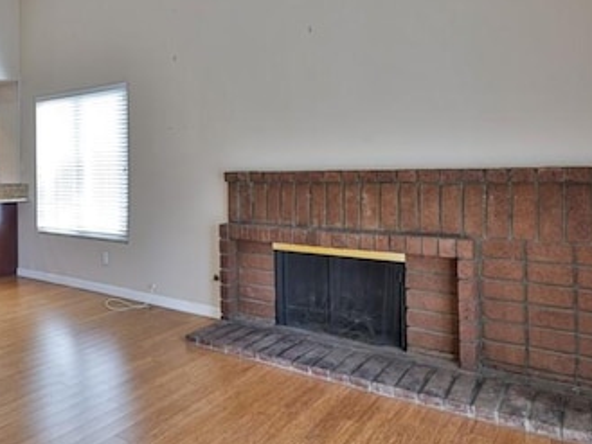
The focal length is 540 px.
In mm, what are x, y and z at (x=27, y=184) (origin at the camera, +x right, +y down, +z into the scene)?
(-3059, -419, 5651)

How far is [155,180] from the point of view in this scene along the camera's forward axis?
4660 mm

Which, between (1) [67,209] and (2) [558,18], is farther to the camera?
(1) [67,209]

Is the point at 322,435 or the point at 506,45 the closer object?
the point at 322,435

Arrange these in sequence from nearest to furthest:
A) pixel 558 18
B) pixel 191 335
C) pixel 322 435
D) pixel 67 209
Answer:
pixel 322 435
pixel 558 18
pixel 191 335
pixel 67 209

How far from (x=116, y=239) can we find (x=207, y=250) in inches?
44.0

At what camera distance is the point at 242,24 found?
4171 millimetres

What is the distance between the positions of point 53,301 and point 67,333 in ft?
3.37

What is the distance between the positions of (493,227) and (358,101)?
1184 millimetres

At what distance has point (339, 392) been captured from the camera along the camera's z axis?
10.7 ft

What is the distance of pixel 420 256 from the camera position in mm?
3674

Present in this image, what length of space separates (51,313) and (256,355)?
2.01 m

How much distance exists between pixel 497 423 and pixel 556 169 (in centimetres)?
140

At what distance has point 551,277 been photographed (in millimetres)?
3405

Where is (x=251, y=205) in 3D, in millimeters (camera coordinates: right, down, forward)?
(-374, -132, 4218)

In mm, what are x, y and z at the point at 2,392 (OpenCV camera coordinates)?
(-1678, 984, 2893)

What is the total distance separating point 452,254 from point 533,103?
39.6 inches

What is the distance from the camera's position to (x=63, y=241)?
5.41m

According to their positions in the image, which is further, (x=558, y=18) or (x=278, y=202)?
(x=278, y=202)

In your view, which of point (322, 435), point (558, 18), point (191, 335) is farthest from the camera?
point (191, 335)

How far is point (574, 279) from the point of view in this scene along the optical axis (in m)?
3.36

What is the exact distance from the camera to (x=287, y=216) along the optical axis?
4.08 metres

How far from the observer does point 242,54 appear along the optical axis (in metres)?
4.20
